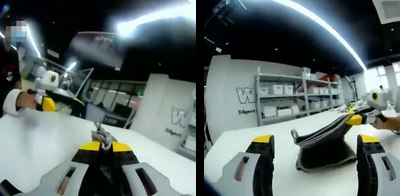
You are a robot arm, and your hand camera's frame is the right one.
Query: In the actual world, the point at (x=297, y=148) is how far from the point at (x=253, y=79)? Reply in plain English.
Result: Around 2.59 m, point to point.
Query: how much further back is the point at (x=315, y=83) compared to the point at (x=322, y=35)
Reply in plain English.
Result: Roughly 1.67 m.
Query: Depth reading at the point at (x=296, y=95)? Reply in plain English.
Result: It's 2.56 m away.
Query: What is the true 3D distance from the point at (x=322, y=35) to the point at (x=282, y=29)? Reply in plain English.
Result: Around 1.20 m, point to point.
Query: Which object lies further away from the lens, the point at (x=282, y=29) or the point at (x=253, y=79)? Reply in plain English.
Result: The point at (x=253, y=79) is the more distant one.
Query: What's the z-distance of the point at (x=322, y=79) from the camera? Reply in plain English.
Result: I'd say 4.57 m.
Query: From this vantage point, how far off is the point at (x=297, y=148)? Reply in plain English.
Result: The point at (x=297, y=148) sits about 0.35 m away.
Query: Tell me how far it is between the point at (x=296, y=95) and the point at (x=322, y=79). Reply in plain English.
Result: About 2.55 m, straight-line.
